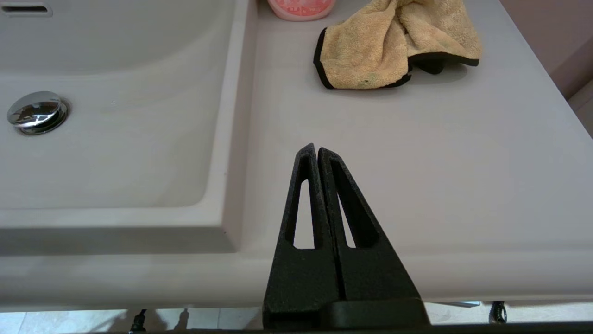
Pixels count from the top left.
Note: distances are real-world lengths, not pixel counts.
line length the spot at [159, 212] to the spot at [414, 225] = 7.8 in.
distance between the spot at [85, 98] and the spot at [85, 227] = 11.8 in.
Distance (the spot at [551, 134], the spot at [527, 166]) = 2.1 in.
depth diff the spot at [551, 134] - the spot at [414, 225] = 1.8 in.
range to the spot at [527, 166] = 10.9 in.
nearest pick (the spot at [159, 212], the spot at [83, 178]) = The spot at [159, 212].
